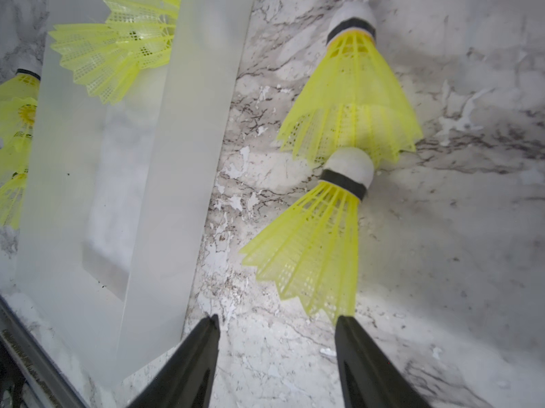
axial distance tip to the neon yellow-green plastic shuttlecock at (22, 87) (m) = 0.253
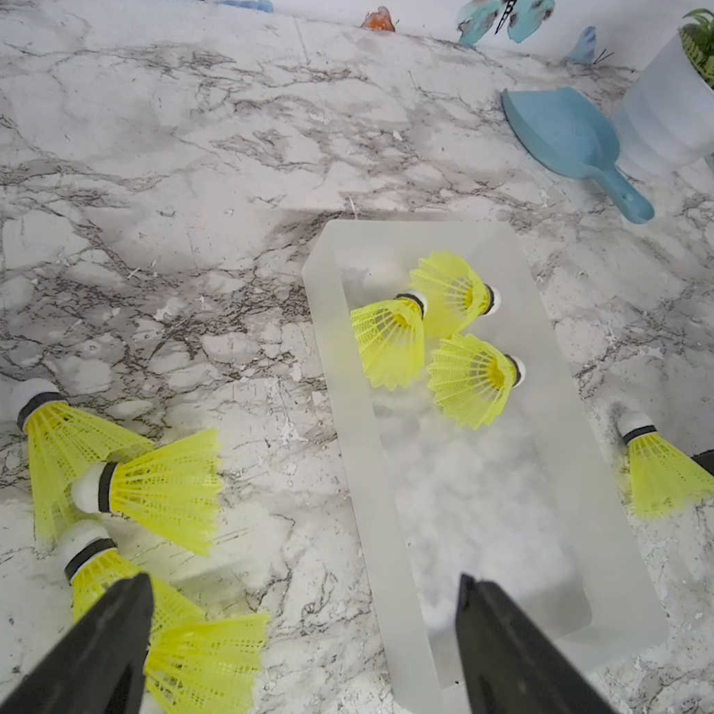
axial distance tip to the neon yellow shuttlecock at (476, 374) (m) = 0.231
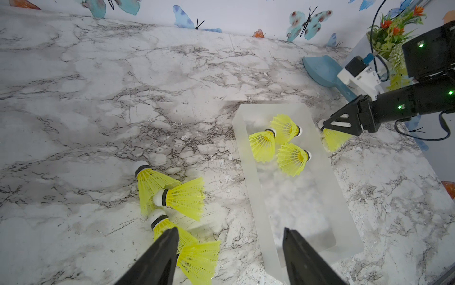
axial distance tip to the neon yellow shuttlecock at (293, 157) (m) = 0.228
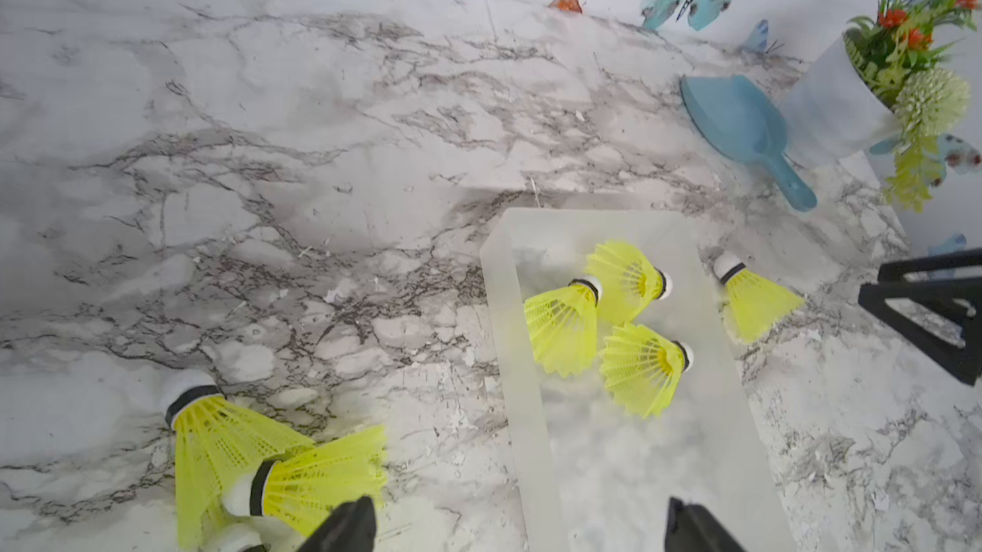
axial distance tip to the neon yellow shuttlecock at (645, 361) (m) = 0.207
